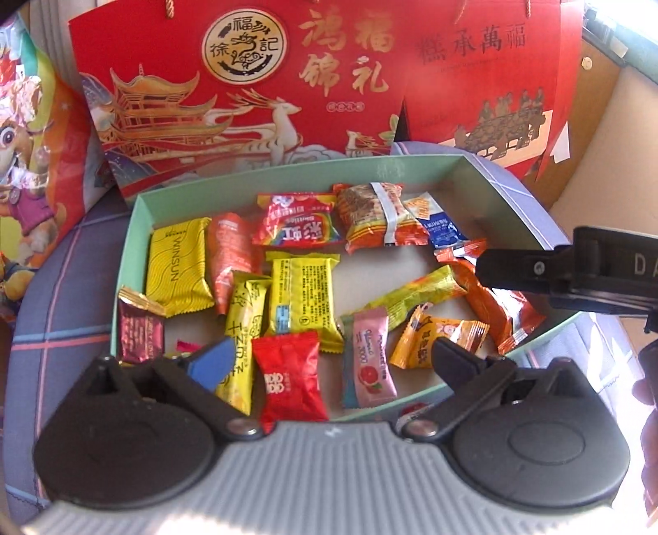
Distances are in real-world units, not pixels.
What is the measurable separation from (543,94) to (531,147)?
0.443ft

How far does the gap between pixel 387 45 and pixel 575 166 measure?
4.102ft

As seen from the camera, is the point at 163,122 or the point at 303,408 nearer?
the point at 303,408

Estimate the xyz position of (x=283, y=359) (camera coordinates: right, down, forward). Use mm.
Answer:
(-33, 66, 205)

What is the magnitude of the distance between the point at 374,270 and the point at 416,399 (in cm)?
14.0

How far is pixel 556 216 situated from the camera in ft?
3.769

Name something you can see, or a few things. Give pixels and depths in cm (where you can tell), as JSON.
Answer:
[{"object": "cartoon snack bag", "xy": [29, 164]}, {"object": "red candy", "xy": [290, 378], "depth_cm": 19.6}, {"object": "yellow WINSUN pack", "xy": [177, 268], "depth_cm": 24.6}, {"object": "blue plaid cushion", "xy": [54, 329]}, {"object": "shallow green box", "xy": [287, 175], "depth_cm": 29.9}, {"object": "long orange pack", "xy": [498, 307], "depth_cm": 24.3}]

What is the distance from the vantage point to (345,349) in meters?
0.226

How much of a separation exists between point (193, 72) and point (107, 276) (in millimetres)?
221

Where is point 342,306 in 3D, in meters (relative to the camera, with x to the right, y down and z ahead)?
(0.009, 0.036, 0.259)

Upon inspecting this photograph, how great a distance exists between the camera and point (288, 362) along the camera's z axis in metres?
0.203

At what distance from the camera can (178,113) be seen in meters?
0.233

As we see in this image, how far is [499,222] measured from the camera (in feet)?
0.997

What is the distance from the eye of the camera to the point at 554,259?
9.7cm

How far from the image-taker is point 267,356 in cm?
20.6

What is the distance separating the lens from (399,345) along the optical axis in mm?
224

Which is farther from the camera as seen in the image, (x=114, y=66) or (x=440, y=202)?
(x=440, y=202)

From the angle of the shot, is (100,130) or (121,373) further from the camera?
(100,130)
